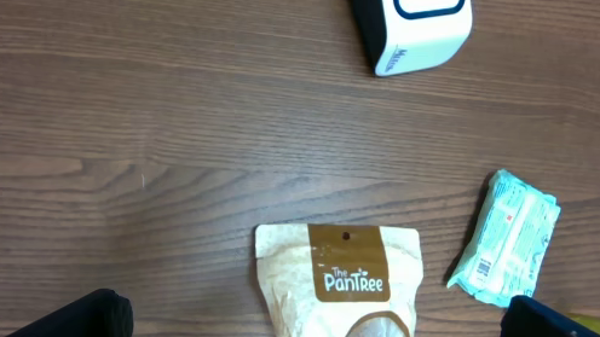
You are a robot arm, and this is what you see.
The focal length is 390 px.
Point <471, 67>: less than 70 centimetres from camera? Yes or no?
yes
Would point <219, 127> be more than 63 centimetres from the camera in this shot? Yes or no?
no
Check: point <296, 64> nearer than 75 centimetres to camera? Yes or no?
yes
